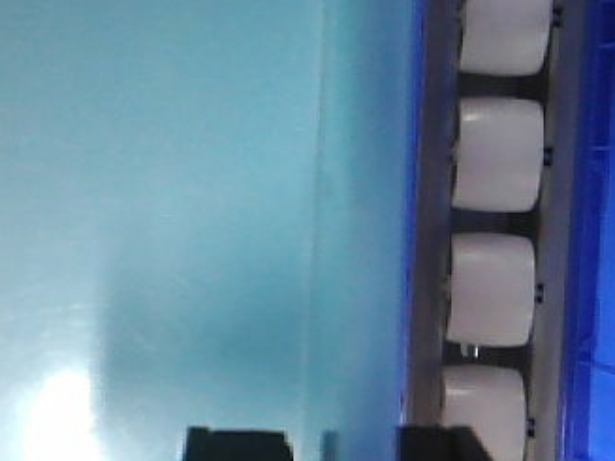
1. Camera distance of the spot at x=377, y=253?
The estimated depth of the spot at x=377, y=253 from the camera is 9.5 cm.
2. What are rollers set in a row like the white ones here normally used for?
Helping items slide or roll along.
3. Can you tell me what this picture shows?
A smooth, pale blue-green surface fills the left side, with a column of white rollers in a grey frame and a bright blue ribbed object on the right, and blurry dark shapes along the bottom edge.
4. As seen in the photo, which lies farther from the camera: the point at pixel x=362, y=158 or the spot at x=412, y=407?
When the point at pixel x=362, y=158 and the spot at x=412, y=407 are compared by camera distance, the farther is the spot at x=412, y=407.
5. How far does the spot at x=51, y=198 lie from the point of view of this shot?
The estimated depth of the spot at x=51, y=198 from the camera is 20.2 cm.
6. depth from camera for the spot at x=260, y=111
Along the camera's viewing axis, the spot at x=260, y=111 is 21.3 cm out.
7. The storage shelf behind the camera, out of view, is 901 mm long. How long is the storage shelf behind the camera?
The storage shelf is 901 mm long.
